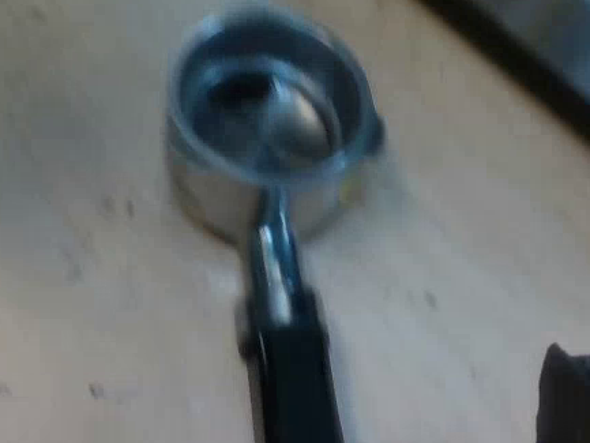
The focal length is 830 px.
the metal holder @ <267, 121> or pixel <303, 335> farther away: The metal holder @ <267, 121>.
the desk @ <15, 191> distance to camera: 25.9 centimeters.
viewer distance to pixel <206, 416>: 23.7 centimeters.
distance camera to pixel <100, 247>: 25.5 centimeters.
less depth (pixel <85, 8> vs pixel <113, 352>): Pixel <113, 352>.
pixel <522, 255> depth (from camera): 27.1 centimeters.
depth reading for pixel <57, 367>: 23.8 centimeters.
